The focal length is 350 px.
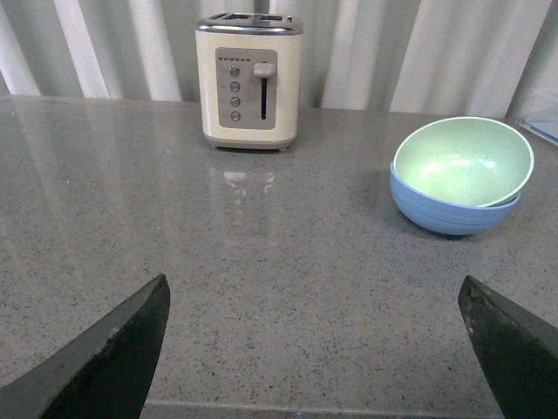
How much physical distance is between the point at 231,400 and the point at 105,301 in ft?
0.454

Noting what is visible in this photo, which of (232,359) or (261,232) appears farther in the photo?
(261,232)

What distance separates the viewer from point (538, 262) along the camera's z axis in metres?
0.352

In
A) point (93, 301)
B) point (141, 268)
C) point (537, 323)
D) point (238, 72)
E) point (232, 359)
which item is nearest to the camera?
point (537, 323)

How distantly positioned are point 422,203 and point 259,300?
19.2 cm

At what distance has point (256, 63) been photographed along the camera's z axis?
47.0cm

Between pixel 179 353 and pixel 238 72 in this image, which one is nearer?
pixel 179 353

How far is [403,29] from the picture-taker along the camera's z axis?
71.0 cm

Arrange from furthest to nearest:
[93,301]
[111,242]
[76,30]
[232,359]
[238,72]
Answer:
1. [76,30]
2. [238,72]
3. [111,242]
4. [93,301]
5. [232,359]

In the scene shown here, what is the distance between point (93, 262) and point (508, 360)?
0.336m

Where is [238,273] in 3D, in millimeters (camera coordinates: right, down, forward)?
(-37, 54, 321)

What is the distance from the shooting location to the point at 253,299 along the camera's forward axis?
29.4 cm

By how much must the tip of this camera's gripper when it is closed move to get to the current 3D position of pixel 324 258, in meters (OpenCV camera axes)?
(0.037, 0.022, 0.242)

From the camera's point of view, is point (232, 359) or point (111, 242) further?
point (111, 242)

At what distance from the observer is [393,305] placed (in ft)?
0.965

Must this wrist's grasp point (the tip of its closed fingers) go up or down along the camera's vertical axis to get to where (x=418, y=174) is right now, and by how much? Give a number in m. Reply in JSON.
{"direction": "up", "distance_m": 0.071}

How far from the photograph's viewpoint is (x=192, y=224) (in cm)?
38.4

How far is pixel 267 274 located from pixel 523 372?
9.95 inches

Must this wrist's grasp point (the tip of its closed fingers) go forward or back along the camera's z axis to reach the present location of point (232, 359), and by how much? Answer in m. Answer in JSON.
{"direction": "forward", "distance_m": 0.143}

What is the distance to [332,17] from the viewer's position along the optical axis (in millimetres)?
692

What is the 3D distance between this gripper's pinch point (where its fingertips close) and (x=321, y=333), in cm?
18.1

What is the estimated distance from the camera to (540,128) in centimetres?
70.0

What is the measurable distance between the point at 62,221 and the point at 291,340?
11.45 inches

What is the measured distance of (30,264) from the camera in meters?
0.320

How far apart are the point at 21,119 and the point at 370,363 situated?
0.760 metres

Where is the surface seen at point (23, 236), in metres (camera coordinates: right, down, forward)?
(-0.265, 0.022, 0.357)

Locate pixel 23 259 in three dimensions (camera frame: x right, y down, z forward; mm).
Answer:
(-241, 42, 325)
